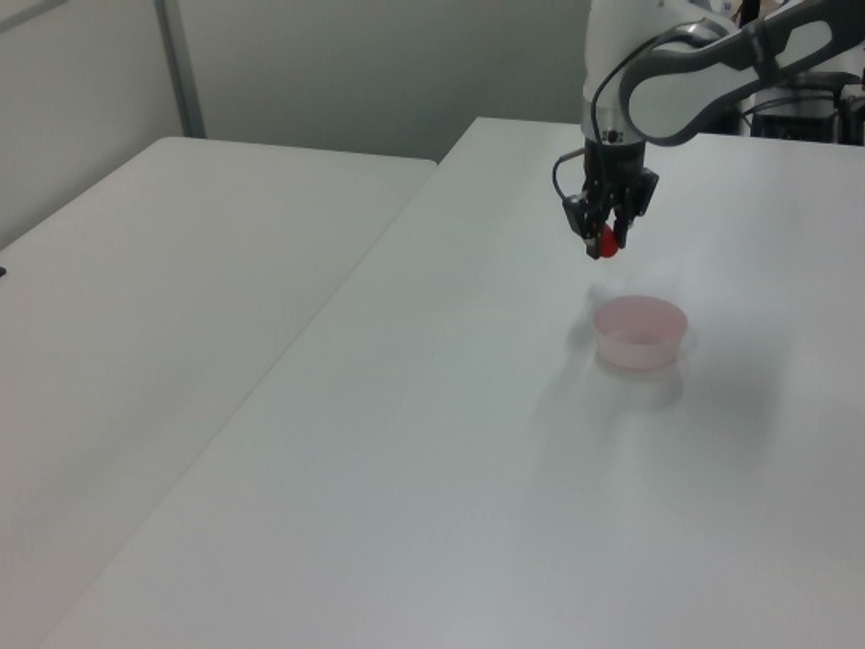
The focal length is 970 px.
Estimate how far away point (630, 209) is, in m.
1.274
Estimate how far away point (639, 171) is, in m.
1.213
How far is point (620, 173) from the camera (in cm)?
120.1
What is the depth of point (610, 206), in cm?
125.2
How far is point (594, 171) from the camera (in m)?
1.213
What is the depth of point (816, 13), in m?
0.913
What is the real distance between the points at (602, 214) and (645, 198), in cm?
7.5
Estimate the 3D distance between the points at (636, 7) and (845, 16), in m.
0.233
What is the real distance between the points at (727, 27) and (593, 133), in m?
0.189
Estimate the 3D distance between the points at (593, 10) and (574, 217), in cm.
26.0
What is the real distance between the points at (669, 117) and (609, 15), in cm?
15.1
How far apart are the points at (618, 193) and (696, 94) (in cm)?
26.6
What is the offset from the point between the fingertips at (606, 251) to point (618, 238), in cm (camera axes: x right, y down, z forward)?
1.7, -1.7, -0.2
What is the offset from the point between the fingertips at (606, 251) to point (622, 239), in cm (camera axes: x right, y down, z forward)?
2.0, -1.4, -0.7
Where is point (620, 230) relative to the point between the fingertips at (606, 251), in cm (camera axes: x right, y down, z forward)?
1.7, -2.6, -1.2
